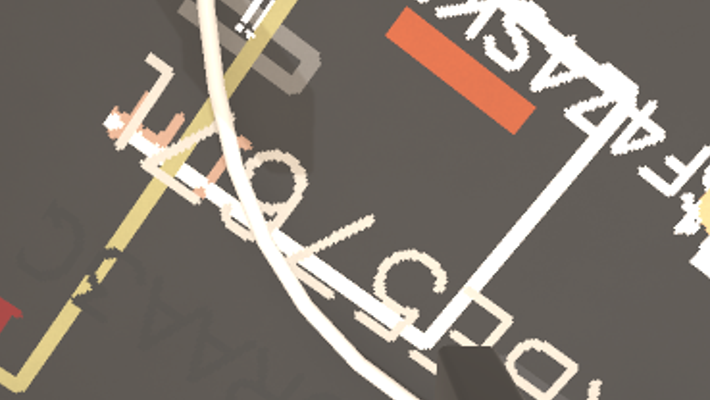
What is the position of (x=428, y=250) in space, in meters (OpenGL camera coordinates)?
(0.017, -0.012, -0.189)

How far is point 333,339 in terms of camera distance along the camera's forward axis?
189 mm

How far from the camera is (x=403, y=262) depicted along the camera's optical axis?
0.189 metres

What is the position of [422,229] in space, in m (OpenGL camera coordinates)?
(0.016, -0.007, -0.188)

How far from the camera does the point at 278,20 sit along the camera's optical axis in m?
0.177

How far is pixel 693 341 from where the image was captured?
7.70 inches

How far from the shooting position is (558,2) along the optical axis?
0.583 ft

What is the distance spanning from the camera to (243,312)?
19.1 centimetres

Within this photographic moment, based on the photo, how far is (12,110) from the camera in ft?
0.586

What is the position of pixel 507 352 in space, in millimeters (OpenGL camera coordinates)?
(37, -37, -195)

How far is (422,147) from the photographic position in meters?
0.183

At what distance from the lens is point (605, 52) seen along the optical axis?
0.180 m
